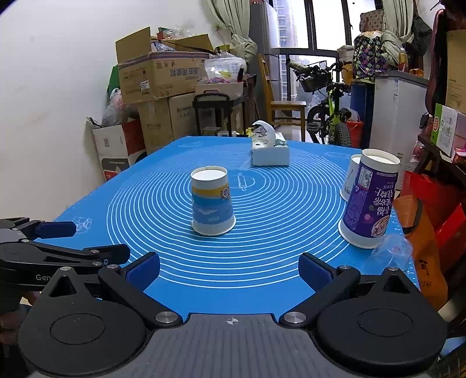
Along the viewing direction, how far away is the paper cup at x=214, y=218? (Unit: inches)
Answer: roughly 11.6 in
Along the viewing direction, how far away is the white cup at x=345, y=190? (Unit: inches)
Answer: roughly 14.0 in
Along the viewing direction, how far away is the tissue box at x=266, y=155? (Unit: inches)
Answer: roughly 19.3 in
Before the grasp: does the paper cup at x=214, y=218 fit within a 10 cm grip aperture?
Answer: yes
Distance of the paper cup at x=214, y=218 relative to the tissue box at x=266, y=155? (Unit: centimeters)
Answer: roughly 25.6 cm
